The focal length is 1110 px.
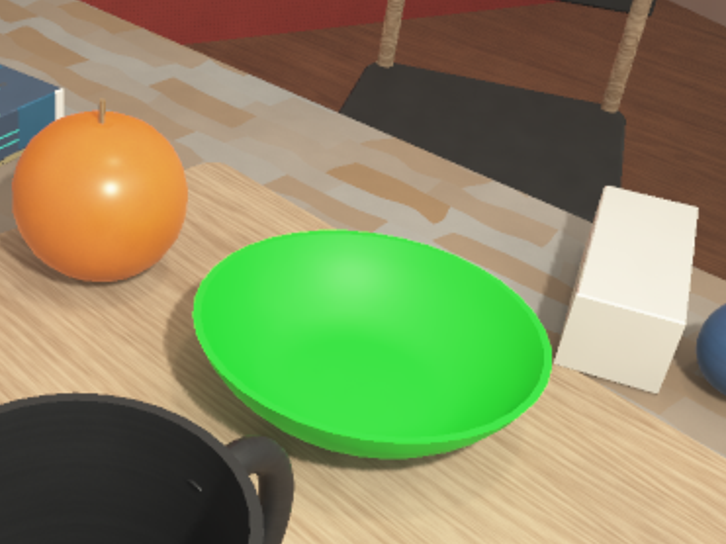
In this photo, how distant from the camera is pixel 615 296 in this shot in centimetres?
46.2

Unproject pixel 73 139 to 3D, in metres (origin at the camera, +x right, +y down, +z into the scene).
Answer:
(-0.117, -0.054, 0.441)

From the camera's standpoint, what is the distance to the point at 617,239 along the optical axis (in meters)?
0.502

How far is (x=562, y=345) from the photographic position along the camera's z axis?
473 millimetres

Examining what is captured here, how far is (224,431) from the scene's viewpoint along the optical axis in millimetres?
409

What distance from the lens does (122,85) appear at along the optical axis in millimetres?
655

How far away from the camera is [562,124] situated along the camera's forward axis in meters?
1.851

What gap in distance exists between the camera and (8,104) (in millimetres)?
549

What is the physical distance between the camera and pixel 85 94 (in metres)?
0.637

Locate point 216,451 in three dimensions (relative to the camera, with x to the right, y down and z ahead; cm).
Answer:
(-3.4, 4.2, 25.5)

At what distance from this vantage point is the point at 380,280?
479 mm
